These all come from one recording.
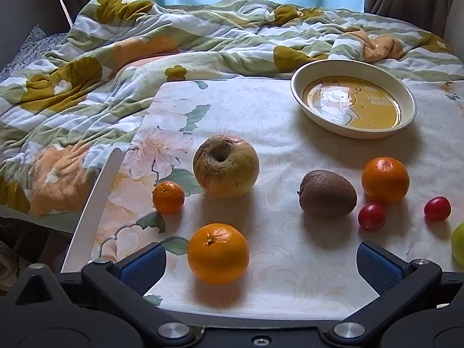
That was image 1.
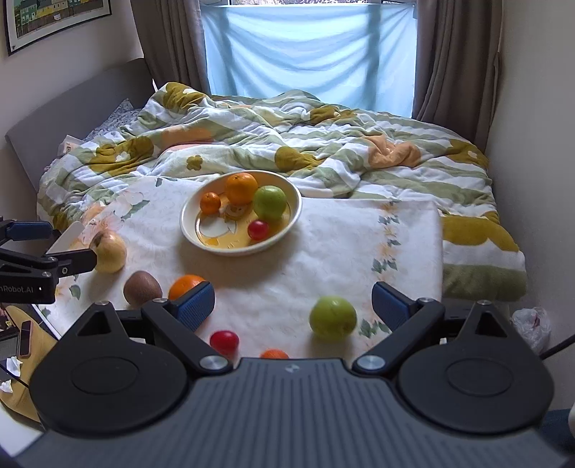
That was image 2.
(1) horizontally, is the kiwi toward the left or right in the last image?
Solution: left
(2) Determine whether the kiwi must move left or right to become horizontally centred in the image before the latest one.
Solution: left
